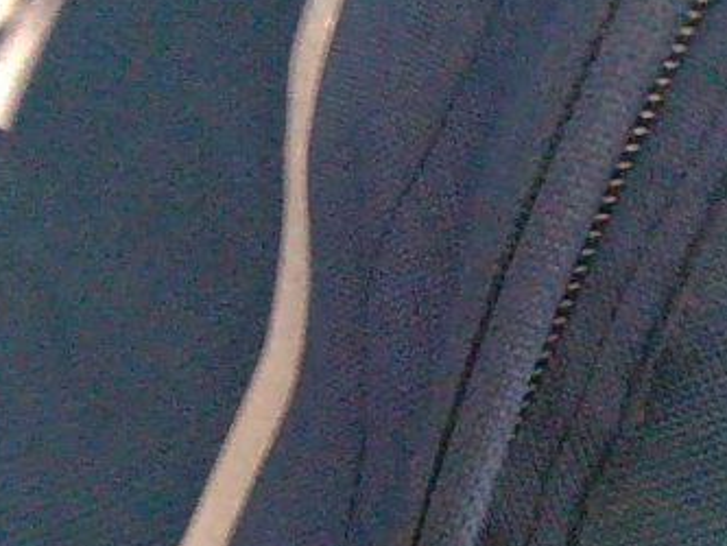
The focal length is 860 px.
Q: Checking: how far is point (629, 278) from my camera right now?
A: 3.5 inches, roughly.
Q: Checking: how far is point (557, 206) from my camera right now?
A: 3.0 inches, roughly.
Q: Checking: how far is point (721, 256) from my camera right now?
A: 3.5 inches, roughly.
